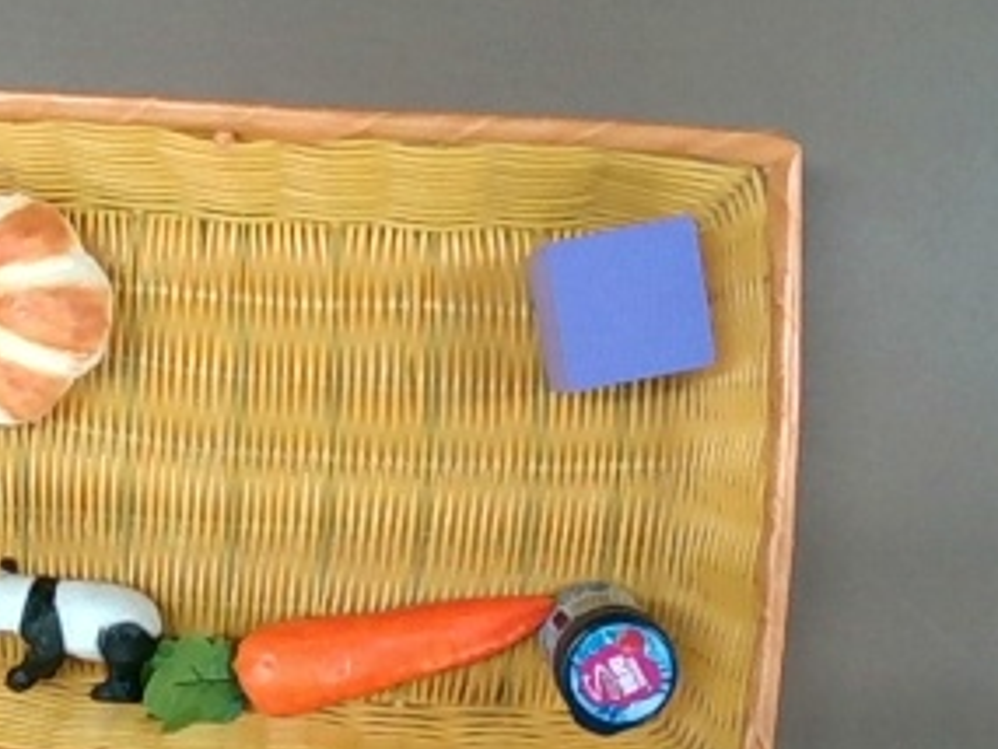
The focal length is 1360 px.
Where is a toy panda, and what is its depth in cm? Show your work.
Location: (106, 624)
Endpoints: (48, 676), (70, 581)
Size in the image = sqrt((70 - 48)^2 + (676 - 581)^2) = 98 px
True size ≈ 4.4 cm
Depth = focal length * true size / size in the image = 1360 * 4.4 / 98 = 61.1 cm
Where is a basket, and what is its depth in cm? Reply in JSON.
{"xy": [316, 425], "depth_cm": 61.3}
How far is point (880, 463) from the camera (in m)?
0.613
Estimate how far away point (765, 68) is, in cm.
59.4
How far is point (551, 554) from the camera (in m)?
0.617
